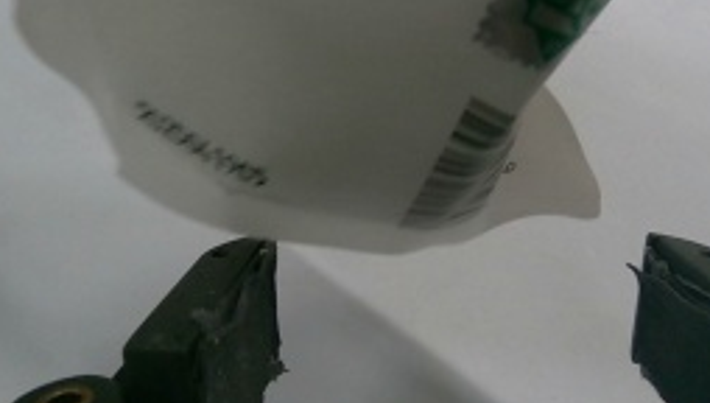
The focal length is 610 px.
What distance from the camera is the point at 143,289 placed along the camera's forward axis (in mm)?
156

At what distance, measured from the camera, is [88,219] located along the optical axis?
17.5cm

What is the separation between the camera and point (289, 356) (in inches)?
5.53

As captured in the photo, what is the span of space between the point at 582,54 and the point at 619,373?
0.145 m

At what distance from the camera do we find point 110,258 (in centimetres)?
16.5

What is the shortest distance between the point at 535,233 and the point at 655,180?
48 mm

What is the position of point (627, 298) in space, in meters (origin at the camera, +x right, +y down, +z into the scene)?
(0.070, 0.025, 0.149)

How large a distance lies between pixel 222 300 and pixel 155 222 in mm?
103

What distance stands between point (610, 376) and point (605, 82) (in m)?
0.128

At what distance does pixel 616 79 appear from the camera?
223 millimetres

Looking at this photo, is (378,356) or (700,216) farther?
(700,216)

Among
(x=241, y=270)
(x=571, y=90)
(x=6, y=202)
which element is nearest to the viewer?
(x=241, y=270)

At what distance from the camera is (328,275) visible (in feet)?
0.518

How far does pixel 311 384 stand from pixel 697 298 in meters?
0.085

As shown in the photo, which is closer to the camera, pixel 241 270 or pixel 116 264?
pixel 241 270

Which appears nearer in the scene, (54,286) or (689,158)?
(54,286)

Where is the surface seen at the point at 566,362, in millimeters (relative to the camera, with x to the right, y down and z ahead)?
(49, 37, 136)

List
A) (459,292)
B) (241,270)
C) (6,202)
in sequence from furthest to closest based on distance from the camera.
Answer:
(6,202)
(459,292)
(241,270)

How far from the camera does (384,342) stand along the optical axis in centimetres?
14.2

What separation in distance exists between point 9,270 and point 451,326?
11.4 centimetres

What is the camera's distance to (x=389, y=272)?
0.517ft

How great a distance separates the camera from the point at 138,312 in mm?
151

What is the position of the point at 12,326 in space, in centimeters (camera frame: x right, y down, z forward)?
(-8.1, 3.0, 15.0)
